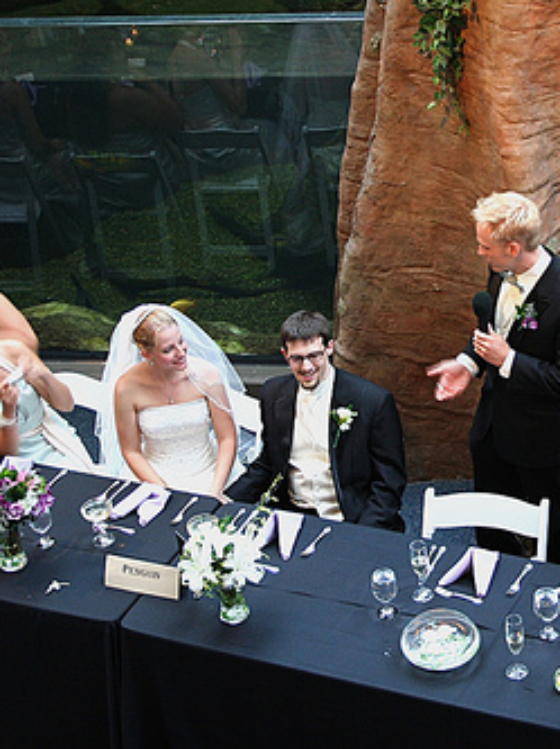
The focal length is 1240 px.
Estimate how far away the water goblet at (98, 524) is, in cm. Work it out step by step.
Endpoints: (91, 498), (111, 546)
True size ≈ 18.5 cm
Apparent size = √((111 - 91)² + (546 - 498)²) = 52 px
Depth = focal length · true size / apparent size = 1240 · 18.5 / 52 = 441.2 cm
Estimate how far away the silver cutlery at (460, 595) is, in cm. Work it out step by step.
Endpoints: (433, 589), (482, 603)
True size ≈ 16.6 cm
Apparent size = √((482 - 433)² + (603 - 589)²) = 51 px
Depth = focal length · true size / apparent size = 1240 · 16.6 / 51 = 403.6 cm
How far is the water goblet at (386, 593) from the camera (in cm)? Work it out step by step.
Endpoints: (380, 567), (389, 619)
True size ≈ 16.7 cm
Apparent size = √((389 - 380)² + (619 - 567)²) = 53 px
Depth = focal length · true size / apparent size = 1240 · 16.7 / 53 = 390.7 cm
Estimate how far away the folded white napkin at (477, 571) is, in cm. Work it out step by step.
Endpoints: (441, 577), (491, 585)
True size ≈ 16.8 cm
Apparent size = √((491 - 441)² + (585 - 577)²) = 51 px
Depth = focal length · true size / apparent size = 1240 · 16.8 / 51 = 408.5 cm
